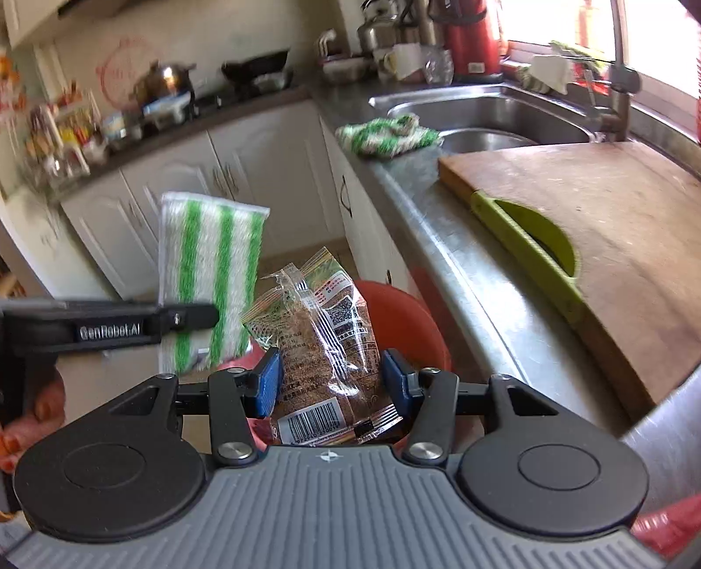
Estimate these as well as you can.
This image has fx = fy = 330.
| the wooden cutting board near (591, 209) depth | 7.2 inches |
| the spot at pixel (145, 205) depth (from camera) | 44.2 inches |
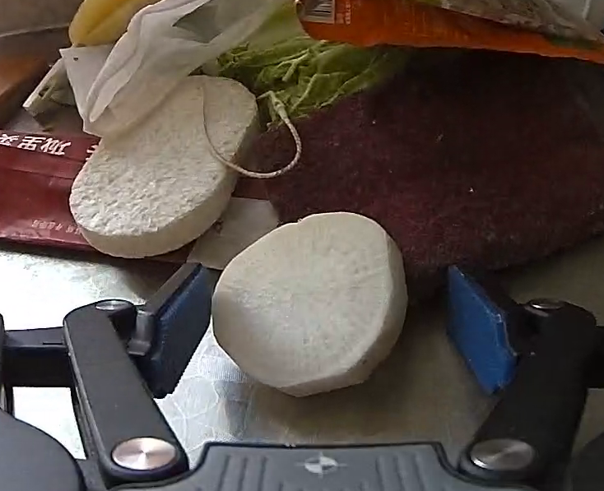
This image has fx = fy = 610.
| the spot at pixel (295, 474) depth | 2.5 inches |
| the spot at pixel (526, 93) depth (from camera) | 7.4 inches |
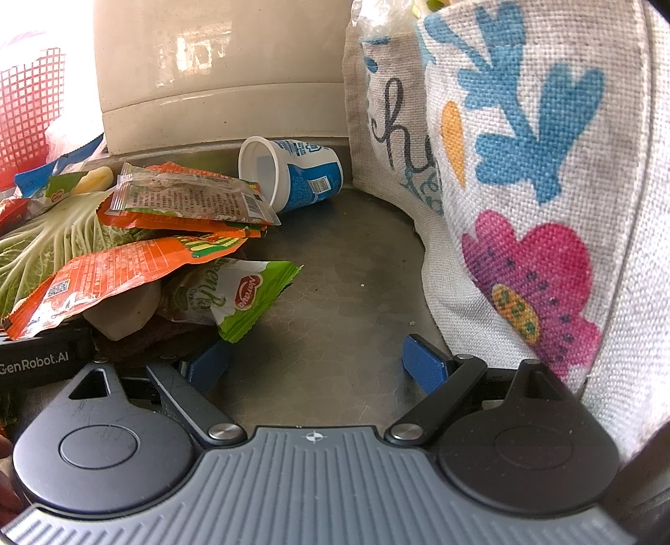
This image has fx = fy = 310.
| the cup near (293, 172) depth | 9.2 inches |
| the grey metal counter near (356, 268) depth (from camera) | 7.7 inches |
